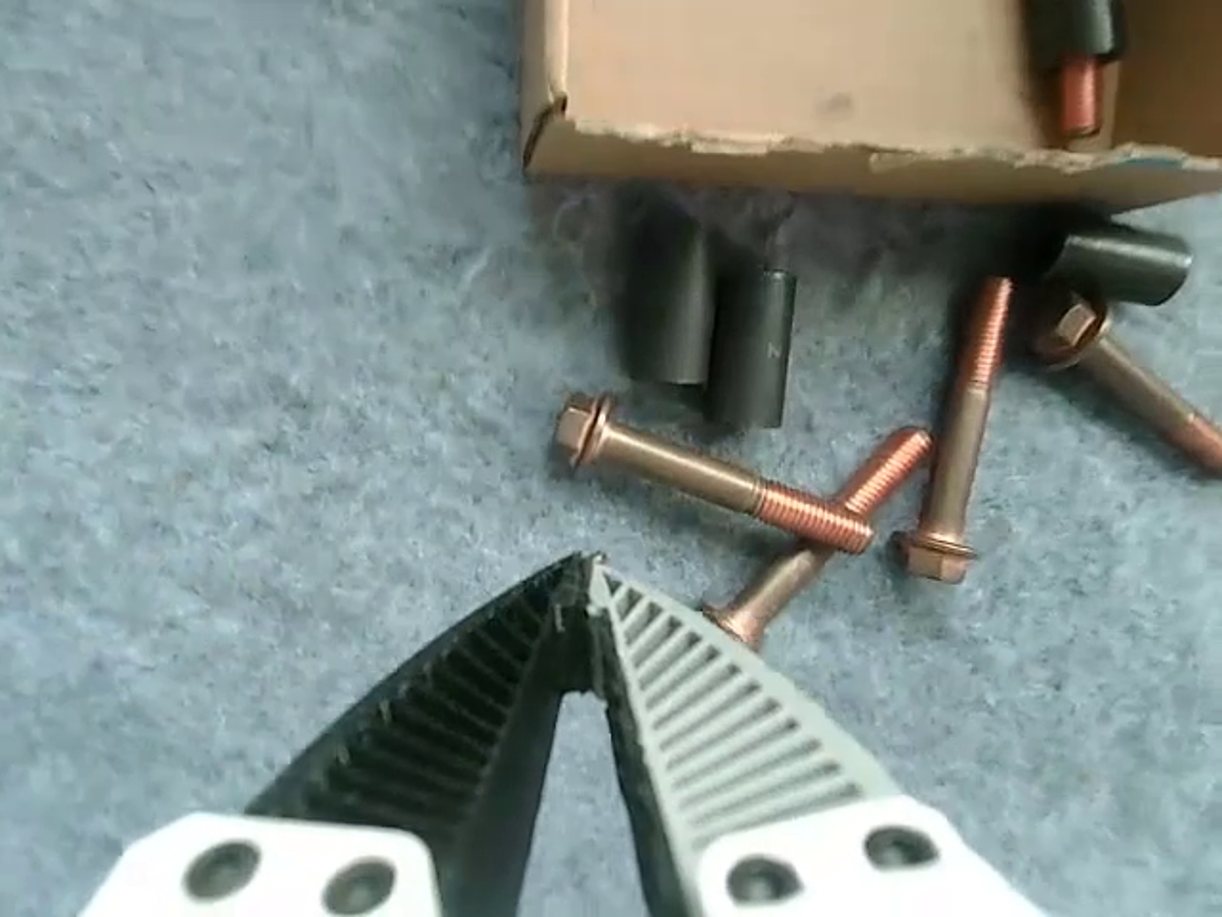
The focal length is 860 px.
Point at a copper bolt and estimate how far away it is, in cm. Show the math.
Location: (587, 430)
Endpoints: (558, 420), (858, 515)
Size in the image = √((858 − 558)² + (515 − 420)²) = 315 px
Actual size ≈ 7.4 cm
Depth = focal length × actual size / size in the image = 860 × 7.4 / 315 = 20.2 cm
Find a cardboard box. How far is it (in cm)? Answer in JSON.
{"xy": [867, 96], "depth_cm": 20.4}
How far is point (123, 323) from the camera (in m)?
0.180
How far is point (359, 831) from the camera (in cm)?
7.8
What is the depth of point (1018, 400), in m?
0.219
